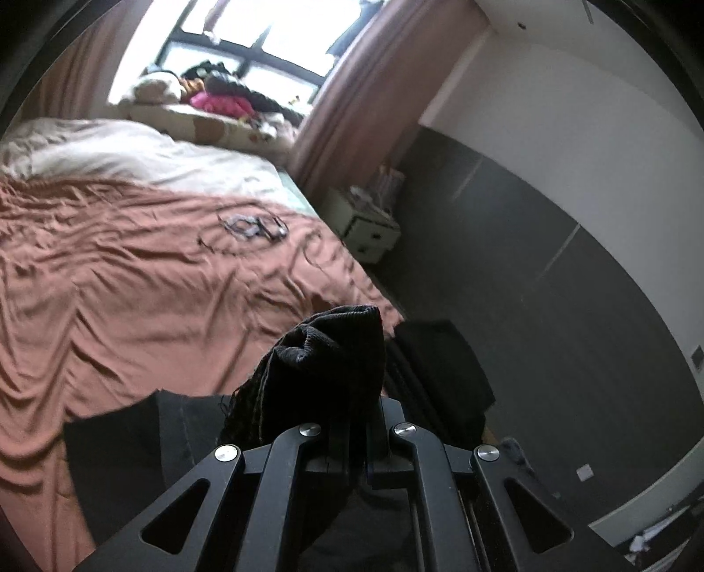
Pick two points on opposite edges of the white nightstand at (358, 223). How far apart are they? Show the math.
Physical size ~ 53.4 cm
Edges: (328, 193), (386, 251)
Size in pixels = sqrt((386 - 328)**2 + (251 - 193)**2) = 82 px
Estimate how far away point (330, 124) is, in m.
1.249
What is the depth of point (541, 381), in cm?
110.8
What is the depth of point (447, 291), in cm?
152.4
